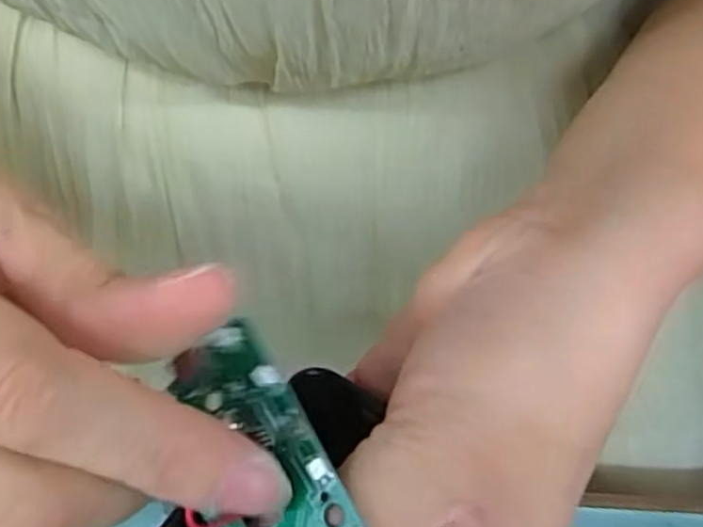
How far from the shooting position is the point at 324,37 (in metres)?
0.20

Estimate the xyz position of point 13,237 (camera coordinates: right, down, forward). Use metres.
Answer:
(-0.067, -0.005, 0.147)

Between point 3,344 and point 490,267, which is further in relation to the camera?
point 490,267

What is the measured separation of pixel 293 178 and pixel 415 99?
0.05 m

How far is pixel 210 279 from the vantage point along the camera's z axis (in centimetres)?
13.4

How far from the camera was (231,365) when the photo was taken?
150 mm

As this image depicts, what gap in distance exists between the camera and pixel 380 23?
7.73 inches

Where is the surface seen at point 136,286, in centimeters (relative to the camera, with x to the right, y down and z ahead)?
(-3.9, 0.4, 13.5)

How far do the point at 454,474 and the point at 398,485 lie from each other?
10 millimetres

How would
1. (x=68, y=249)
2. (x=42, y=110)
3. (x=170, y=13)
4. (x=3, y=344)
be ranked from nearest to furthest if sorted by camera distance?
(x=3, y=344), (x=68, y=249), (x=170, y=13), (x=42, y=110)

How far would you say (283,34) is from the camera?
0.20 m

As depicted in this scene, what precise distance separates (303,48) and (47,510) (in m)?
0.14

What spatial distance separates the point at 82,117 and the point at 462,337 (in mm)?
191

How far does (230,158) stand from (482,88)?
0.09 metres

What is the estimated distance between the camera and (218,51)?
20.8cm

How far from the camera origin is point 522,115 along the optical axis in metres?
0.26

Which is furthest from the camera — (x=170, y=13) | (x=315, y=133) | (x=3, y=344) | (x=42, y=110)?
(x=42, y=110)

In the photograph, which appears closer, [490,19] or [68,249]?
[68,249]

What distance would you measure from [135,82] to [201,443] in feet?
0.58

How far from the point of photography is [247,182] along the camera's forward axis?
0.883 feet

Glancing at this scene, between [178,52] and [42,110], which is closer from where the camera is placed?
[178,52]

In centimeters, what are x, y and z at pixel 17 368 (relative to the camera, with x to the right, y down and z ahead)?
(-5.0, 1.6, 11.1)

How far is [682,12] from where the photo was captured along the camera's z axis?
0.22 m
